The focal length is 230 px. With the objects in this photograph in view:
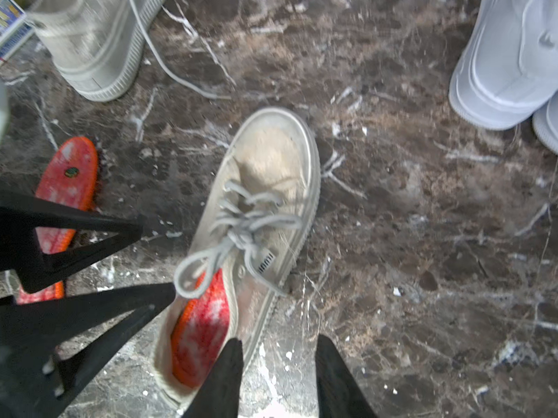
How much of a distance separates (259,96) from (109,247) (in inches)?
8.38

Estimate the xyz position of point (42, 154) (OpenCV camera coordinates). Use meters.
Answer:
(-0.304, -0.066, 0.296)

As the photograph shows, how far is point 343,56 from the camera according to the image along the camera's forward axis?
0.280 metres

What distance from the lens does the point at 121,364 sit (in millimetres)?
231

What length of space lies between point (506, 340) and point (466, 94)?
0.209m

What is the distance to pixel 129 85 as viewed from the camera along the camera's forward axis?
0.986 feet

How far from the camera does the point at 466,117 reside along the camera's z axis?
0.795 ft

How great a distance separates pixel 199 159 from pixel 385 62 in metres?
0.236

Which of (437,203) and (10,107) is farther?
(10,107)

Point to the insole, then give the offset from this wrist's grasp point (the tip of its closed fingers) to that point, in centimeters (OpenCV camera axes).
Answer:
[202,333], offset (-6.3, 4.5, 10.0)

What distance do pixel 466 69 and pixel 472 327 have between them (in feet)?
0.730

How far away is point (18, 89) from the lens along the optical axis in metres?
0.324

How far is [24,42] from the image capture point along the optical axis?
342mm

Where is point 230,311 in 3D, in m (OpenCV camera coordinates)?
(-0.035, 0.070, 0.169)

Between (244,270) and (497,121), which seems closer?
(244,270)

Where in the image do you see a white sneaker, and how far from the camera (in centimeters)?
(523, 54), 17.9 centimeters

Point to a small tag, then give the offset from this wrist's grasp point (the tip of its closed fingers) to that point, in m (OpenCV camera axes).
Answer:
[265,265], offset (-0.010, -0.011, 0.089)

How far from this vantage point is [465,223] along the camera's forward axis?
22.8cm

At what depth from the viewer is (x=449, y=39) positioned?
0.271 meters

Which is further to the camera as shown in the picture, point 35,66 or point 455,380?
point 35,66
